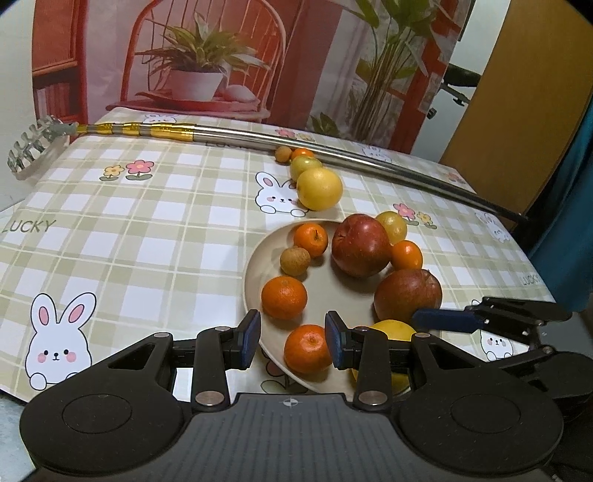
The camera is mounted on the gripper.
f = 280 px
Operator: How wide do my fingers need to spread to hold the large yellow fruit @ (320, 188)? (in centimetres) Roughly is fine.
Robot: roughly 6 centimetres
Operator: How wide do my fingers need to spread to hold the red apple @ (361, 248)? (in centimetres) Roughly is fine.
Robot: roughly 6 centimetres
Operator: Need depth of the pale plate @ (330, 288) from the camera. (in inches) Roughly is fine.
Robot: roughly 11 inches
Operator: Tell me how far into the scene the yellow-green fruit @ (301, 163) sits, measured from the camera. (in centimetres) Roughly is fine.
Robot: roughly 37 centimetres
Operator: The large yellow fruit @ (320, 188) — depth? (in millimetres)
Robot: roughly 327 millimetres
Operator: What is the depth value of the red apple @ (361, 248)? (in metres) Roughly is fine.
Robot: roughly 0.25 metres
